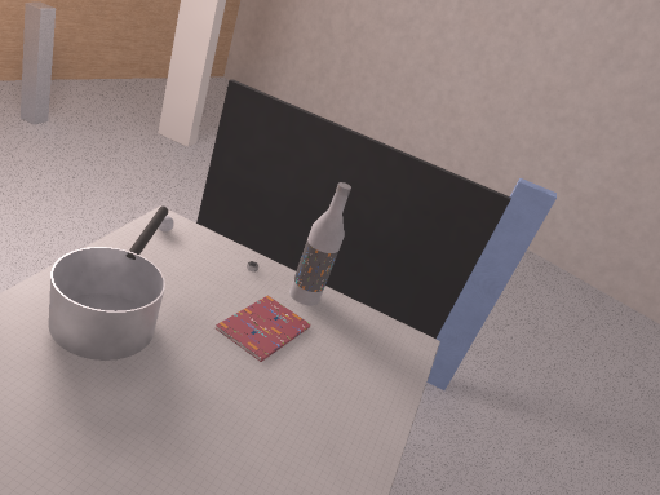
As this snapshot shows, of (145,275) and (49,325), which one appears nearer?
(49,325)

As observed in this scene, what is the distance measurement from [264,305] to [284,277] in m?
0.16

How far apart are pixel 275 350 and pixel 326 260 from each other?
0.24 metres

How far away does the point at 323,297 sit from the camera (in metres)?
1.43

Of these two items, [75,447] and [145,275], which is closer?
[75,447]

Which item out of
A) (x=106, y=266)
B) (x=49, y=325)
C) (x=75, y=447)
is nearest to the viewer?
(x=75, y=447)

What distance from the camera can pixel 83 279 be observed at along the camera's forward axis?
3.721ft

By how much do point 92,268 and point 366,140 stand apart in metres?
0.80

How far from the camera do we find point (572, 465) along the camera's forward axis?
97.32 inches

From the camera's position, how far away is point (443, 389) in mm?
2616

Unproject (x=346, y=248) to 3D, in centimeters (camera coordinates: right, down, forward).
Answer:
(4.8, 0.4, 173.1)

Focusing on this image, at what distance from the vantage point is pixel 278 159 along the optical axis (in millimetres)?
1696

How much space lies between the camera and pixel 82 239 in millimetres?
2710

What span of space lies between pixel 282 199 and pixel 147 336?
757 mm

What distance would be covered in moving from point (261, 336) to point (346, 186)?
36.9 centimetres

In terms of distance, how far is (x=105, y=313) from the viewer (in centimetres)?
97.2

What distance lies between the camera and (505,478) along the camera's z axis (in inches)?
89.71

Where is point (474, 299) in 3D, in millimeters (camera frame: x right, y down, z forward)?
(585, 210, 2407)

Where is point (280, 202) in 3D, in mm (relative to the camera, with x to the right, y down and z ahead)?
(-147, -134, 1745)

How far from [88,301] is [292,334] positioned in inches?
16.70

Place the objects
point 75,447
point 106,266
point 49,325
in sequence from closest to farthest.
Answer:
point 75,447
point 49,325
point 106,266

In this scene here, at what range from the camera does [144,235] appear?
3.883 ft
